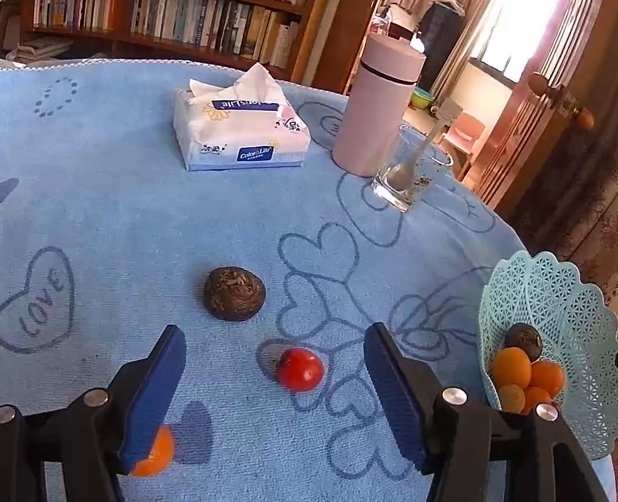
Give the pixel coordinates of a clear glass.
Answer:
[410,169]

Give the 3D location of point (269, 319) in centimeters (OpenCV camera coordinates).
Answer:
(-2.7, 4.7, 22.6)

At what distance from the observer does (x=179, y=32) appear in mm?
1101

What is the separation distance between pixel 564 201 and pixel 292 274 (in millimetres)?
1047

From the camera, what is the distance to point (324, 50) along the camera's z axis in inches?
47.67

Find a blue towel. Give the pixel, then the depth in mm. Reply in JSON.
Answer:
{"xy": [69, 186], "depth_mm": 229}

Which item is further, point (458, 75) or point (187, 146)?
point (458, 75)

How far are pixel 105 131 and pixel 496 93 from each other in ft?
12.21

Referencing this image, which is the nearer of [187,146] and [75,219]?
[75,219]

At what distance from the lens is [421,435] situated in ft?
0.22

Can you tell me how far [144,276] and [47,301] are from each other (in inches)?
2.81

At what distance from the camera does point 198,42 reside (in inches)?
44.26

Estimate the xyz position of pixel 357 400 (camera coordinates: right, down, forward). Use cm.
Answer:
(3.3, 9.8, 20.6)

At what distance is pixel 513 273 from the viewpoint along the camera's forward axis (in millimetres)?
291

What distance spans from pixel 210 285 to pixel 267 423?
0.09 meters

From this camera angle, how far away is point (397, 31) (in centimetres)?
247.5

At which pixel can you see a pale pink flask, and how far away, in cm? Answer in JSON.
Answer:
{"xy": [374, 110], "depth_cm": 33.1}

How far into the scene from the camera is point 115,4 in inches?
39.70

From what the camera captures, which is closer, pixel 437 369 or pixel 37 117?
pixel 437 369

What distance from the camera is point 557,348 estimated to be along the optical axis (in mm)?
282
